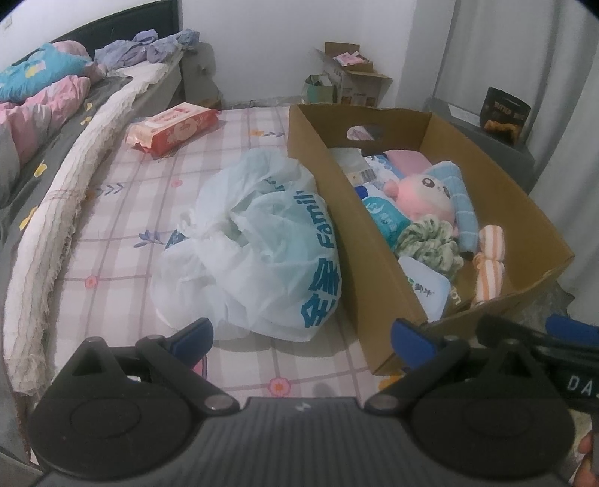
How far is point (122, 300) from where the picture was taken? Report lengths in centimeters. Roughly is fine. Don't use digits.

Twenty-eight centimetres.

Has point (218, 54) got more than 340 centimetres of space between it and the camera? (Y/N)

N.

How far is point (127, 164) from me, looking through this camera? Report lengths in centimeters. Roughly is fine. Don't use digits.

Forty-six centimetres.

